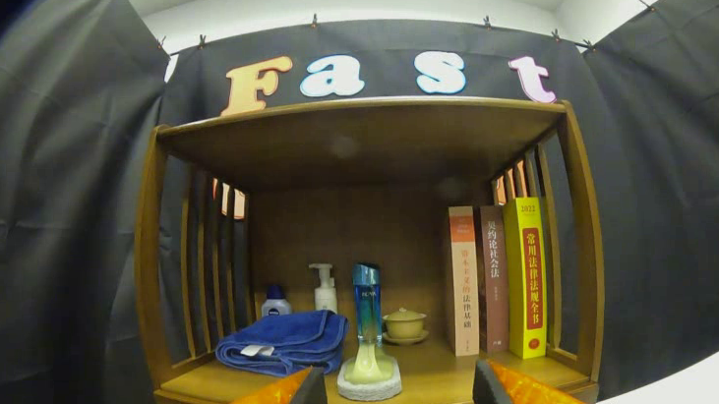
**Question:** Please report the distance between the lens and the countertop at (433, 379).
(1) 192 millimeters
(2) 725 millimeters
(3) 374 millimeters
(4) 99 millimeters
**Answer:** (3) 374 millimeters

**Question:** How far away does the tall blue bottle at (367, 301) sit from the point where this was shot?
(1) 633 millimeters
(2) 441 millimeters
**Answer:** (1) 633 millimeters

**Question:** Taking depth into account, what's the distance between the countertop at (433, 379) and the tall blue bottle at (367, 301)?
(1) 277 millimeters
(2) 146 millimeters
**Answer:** (1) 277 millimeters

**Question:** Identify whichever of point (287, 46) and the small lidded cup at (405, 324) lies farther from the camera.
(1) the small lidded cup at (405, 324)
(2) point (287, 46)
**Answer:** (2) point (287, 46)

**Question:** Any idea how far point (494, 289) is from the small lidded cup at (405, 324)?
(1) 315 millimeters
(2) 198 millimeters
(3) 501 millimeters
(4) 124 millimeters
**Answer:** (2) 198 millimeters

